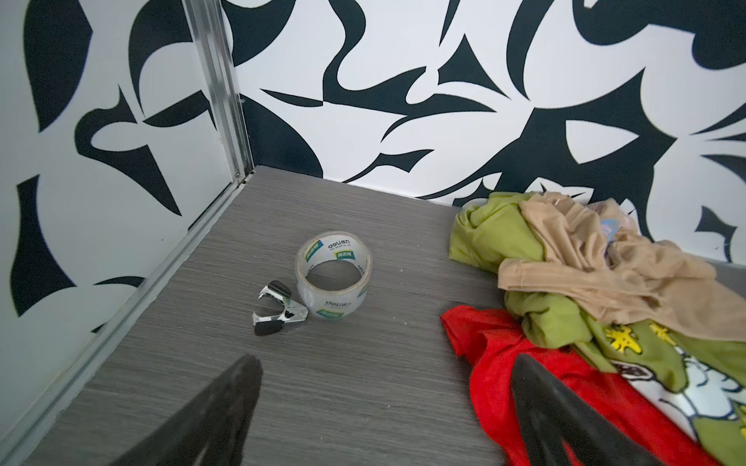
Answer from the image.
On a round trip from its current spot to the tape roll and back, does the gripper's outbound leg head left in the camera view? yes
In photo terms, if a rope tied to the cloth at (485, 334) is pulled leftwards, does the cloth at (485, 334) move toward the centre or away from the centre? toward the centre
From which side should air be blown at the cloth at (485, 334) to move it toward the photo's middle, left or right? right
